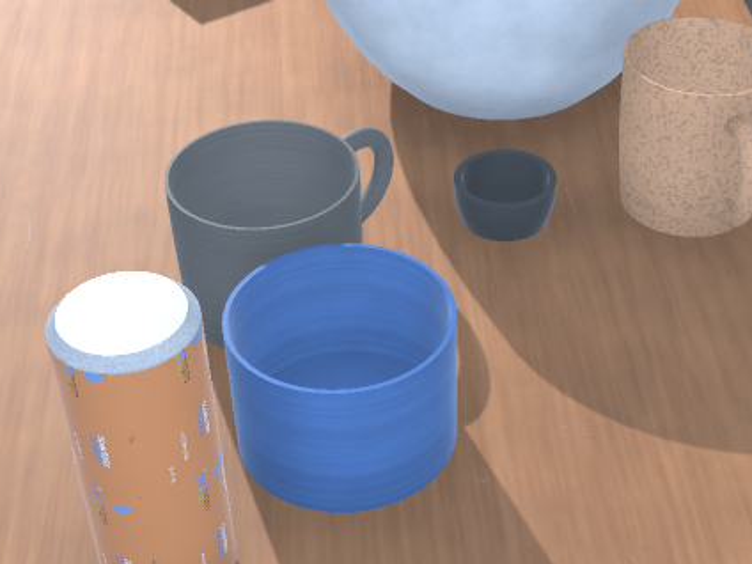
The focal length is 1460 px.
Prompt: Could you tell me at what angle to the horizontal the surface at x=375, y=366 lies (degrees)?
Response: 0

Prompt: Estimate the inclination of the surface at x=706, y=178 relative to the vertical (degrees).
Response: 3

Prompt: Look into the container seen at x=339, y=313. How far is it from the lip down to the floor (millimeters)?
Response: 61

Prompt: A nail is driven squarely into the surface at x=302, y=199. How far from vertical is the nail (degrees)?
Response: 88

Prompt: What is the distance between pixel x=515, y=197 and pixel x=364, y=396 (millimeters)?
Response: 233

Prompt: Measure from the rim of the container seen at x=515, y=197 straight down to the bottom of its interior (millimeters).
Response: 18

